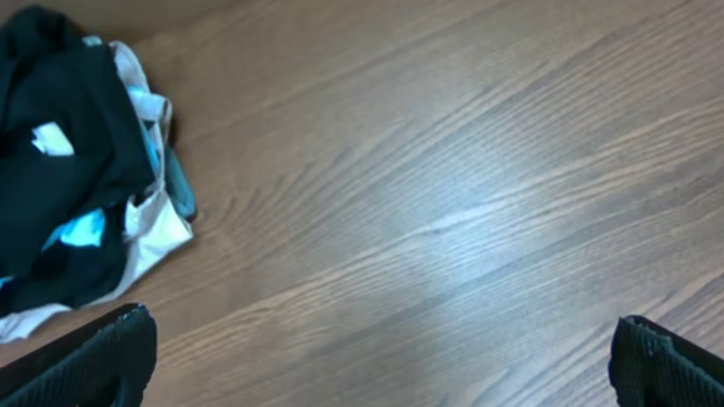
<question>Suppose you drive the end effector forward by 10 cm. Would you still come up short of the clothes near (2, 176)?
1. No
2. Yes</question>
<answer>2</answer>
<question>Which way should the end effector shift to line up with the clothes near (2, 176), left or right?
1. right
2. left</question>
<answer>2</answer>
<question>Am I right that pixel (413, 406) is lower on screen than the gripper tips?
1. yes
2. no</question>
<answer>1</answer>
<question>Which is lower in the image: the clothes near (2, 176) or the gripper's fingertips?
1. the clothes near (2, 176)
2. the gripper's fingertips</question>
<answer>2</answer>
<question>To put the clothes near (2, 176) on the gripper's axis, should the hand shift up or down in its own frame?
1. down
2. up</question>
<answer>1</answer>
